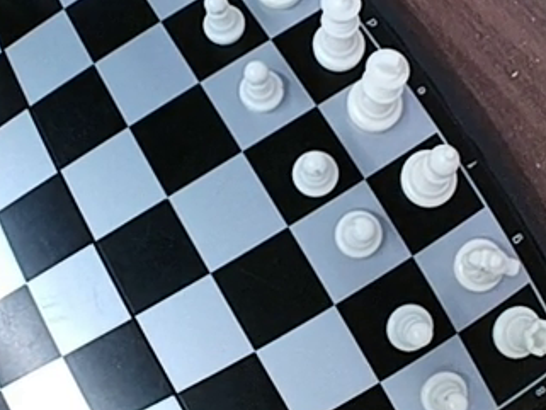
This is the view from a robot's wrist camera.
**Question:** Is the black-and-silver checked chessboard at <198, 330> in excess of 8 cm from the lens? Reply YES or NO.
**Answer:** YES.

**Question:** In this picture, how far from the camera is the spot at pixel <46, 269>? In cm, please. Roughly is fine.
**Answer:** 21 cm, roughly.

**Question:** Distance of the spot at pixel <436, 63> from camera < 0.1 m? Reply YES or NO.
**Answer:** NO.

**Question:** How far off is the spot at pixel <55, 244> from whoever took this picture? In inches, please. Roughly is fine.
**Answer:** Approximately 8 in.

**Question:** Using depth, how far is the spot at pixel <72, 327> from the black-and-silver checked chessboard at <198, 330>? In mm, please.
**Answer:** Looks like 48 mm.

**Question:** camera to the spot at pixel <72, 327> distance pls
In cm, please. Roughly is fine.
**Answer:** About 20 cm from the camera.

